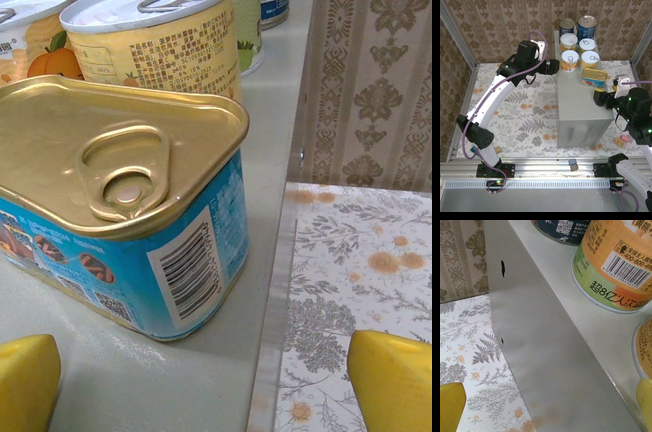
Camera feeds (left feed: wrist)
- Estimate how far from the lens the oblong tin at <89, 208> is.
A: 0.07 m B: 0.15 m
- A
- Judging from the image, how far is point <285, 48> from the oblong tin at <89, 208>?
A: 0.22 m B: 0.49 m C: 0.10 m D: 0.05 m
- A
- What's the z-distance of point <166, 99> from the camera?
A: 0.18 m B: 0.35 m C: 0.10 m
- C
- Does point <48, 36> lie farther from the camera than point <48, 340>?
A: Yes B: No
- A
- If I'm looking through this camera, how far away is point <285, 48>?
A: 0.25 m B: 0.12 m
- A
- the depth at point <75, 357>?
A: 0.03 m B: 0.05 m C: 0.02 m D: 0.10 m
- D
